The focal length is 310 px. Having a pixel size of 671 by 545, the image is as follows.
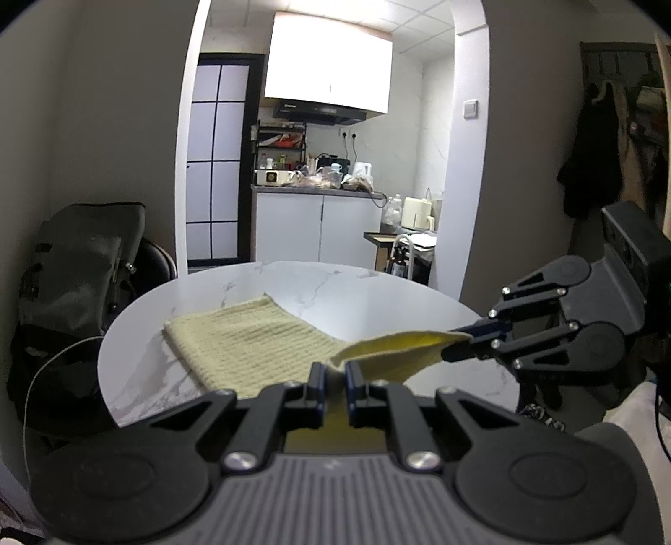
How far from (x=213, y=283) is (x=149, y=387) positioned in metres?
0.30

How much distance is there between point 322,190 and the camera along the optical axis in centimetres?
214.0

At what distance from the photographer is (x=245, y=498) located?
0.05 meters

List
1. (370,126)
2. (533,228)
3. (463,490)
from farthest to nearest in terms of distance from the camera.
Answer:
1. (370,126)
2. (533,228)
3. (463,490)

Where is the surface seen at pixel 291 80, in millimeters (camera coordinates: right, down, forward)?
(-302, -1585, 1858)

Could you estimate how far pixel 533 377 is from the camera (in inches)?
6.76

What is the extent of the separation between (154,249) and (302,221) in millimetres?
1512

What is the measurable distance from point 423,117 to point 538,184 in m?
1.80

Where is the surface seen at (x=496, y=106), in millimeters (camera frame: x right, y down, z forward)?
(708, -820, 1016)

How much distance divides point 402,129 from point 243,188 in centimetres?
159.8

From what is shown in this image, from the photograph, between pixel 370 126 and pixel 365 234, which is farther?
pixel 370 126

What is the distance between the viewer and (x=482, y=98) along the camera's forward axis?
40.28 inches

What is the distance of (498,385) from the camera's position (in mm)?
312

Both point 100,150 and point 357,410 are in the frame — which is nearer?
point 357,410

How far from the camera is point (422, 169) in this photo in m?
2.73

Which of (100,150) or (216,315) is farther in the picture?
(100,150)

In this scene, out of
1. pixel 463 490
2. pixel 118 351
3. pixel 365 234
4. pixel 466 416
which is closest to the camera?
pixel 463 490

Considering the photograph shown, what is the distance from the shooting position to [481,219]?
3.958 ft

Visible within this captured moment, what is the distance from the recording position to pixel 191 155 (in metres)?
2.22

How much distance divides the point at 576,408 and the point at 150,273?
6.554 feet

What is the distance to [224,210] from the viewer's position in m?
2.50

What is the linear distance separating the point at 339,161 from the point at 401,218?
0.70 m

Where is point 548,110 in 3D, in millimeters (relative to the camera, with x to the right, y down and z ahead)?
(1114, -962, 1092)
